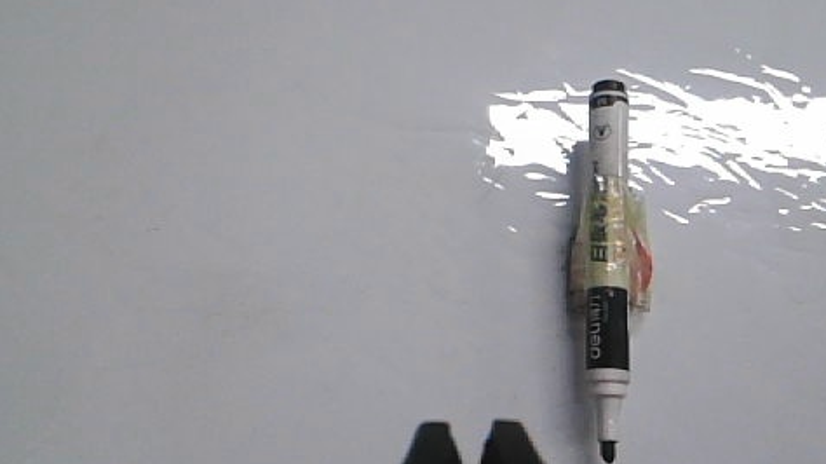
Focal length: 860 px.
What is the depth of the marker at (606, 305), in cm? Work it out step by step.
True span ≈ 13.6 cm
Endpoints: (606, 81), (606, 461)
Apparent span = 461 − 81 = 380 px
Depth = focal length × true span / apparent span = 860 × 13.6 / 380 = 30.8 cm
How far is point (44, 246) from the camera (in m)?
0.310
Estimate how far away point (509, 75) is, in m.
0.348
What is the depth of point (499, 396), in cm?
30.2
